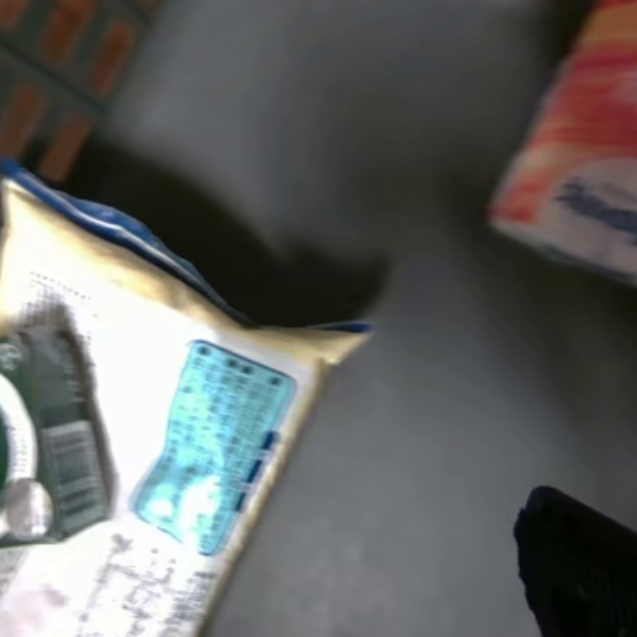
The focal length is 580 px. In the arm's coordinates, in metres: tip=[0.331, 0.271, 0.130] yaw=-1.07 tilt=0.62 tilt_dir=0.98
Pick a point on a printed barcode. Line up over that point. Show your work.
Printed barcode: at (79, 497)
Spot straight below the gripper: (334, 443)
Error right in the picture: about -0.068 m
Error up in the picture: about -0.014 m
Picture right, in the arm's axes = (cos(yaw), sin(yaw)) = (cos(-1.07), sin(-1.07)) = (0.480, -0.877)
Picture up, in the arm's axes = (-sin(yaw), cos(yaw)) = (0.877, 0.480)
Move = error right * picture right + error up * picture up = -0.068 * (0.480, -0.877) + (-0.014) * (0.877, 0.480) = (-0.045, 0.053) m
Goal = tip + move = (0.331, 0.271) + (-0.045, 0.053) = (0.286, 0.324) m
Length of the move = sqrt((-0.045)^2 + 0.053^2) = 0.070 m
Lined up before the move (within 0.02 m)? 0.070 >= 0.02, so no
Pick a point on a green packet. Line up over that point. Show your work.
Green packet: at (4, 431)
Spot straight below the gripper: (334, 443)
Error right in the picture: about -0.089 m
Error up in the picture: about 0.006 m
Picture right, in the arm's axes = (cos(yaw), sin(yaw)) = (cos(-1.07), sin(-1.07)) = (0.480, -0.877)
Picture up, in the arm's axes = (-sin(yaw), cos(yaw)) = (0.877, 0.480)
Move = error right * picture right + error up * picture up = -0.089 * (0.480, -0.877) + 0.006 * (0.877, 0.480) = (-0.037, 0.081) m
Goal = tip + move = (0.331, 0.271) + (-0.037, 0.081) = (0.294, 0.352) m
Length of the move = sqrt((-0.037)^2 + 0.081^2) = 0.089 m
Lined up before the move (within 0.02 m)? 0.089 >= 0.02, so no
